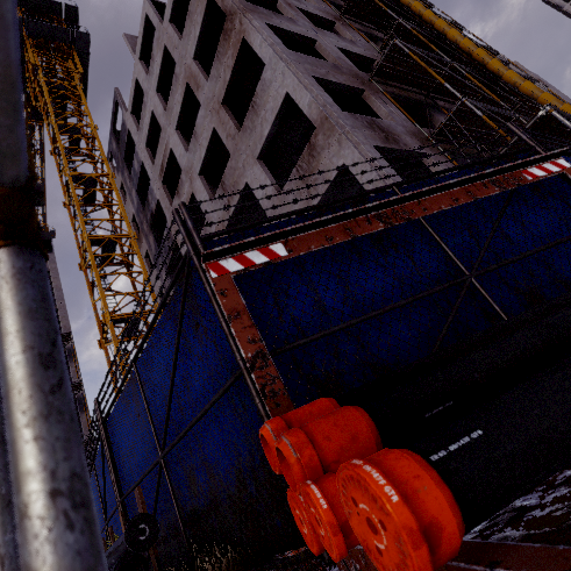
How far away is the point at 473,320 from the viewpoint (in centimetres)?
307

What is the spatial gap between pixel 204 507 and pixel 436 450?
9.87 feet

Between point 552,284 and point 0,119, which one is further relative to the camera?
point 552,284

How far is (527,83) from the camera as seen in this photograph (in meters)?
17.3

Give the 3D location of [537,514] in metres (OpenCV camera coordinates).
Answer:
(0.87, 0.80, 1.36)

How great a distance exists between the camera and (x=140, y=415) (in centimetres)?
426

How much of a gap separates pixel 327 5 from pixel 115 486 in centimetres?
2725

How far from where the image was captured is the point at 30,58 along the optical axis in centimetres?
2490

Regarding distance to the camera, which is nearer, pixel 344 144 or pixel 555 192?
pixel 555 192

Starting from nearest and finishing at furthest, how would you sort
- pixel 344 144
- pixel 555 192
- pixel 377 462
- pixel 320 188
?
pixel 377 462 → pixel 555 192 → pixel 344 144 → pixel 320 188

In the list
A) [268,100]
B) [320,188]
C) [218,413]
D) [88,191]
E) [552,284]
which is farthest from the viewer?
[88,191]

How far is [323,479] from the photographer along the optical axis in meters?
1.40

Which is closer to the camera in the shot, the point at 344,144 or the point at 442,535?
the point at 442,535

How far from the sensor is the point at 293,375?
2.57 m

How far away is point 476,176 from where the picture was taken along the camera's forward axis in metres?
3.34

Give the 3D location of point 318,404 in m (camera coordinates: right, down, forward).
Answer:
(0.16, 0.60, 1.90)

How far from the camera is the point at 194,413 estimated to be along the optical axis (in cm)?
325

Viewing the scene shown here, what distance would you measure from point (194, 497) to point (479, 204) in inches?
154

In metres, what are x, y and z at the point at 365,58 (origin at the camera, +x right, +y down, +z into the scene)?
(3.90, -11.23, 19.08)

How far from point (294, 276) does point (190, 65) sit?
20.3m

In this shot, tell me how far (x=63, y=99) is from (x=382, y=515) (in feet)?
111

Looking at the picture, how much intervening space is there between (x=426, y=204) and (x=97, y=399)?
5294 millimetres

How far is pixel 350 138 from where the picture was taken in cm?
1173
